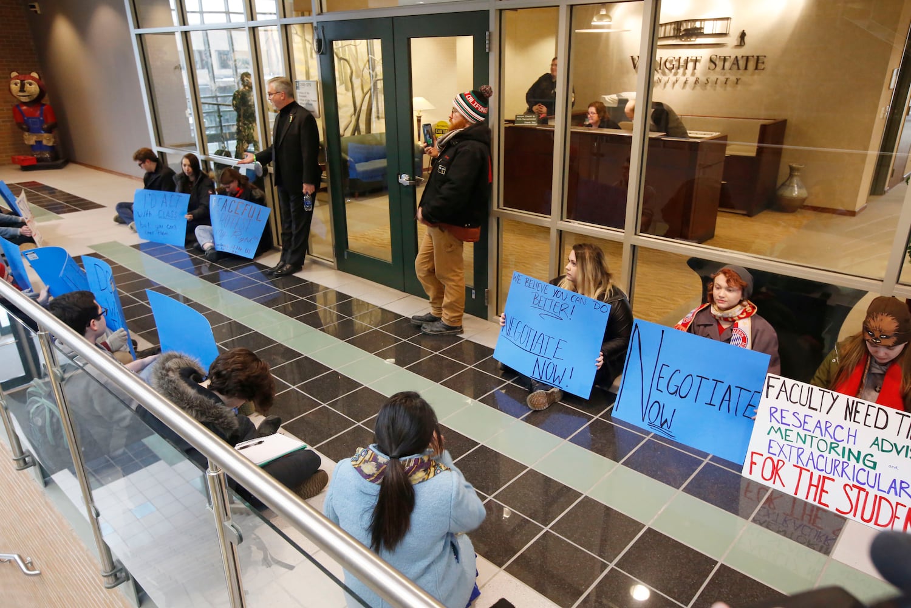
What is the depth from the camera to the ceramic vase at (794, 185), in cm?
375.0
